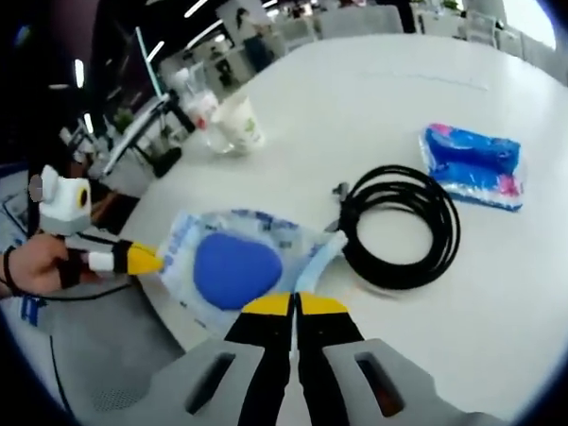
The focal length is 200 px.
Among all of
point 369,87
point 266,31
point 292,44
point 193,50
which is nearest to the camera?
point 369,87

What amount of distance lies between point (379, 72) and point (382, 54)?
6.81 inches

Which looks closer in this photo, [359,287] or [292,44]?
[359,287]

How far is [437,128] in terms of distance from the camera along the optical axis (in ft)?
0.583

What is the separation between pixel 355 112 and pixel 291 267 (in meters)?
0.246

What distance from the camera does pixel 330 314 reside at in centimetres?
8.0

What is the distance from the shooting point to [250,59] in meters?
2.683

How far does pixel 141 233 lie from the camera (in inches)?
13.32

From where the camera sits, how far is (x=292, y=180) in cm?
23.7

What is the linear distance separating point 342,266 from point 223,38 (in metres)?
4.576

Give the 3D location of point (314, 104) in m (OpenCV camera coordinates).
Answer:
(0.055, -0.199, 0.326)

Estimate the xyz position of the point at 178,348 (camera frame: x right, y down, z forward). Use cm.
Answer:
(-13.0, 16.8, 17.9)

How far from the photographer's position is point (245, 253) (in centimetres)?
18.5

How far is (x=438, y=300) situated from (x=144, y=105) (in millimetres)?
757

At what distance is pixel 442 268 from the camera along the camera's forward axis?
113 mm

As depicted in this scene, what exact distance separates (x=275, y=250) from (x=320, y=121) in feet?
0.718

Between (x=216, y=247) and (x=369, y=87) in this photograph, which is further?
(x=369, y=87)

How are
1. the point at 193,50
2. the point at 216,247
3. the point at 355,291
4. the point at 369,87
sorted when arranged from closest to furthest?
1. the point at 355,291
2. the point at 216,247
3. the point at 369,87
4. the point at 193,50

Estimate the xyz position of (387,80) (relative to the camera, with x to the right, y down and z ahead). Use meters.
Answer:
(0.203, -0.256, 0.289)

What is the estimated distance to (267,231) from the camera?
187mm

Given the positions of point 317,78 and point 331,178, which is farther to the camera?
point 317,78

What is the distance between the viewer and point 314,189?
217mm

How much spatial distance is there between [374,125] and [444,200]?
0.148 metres
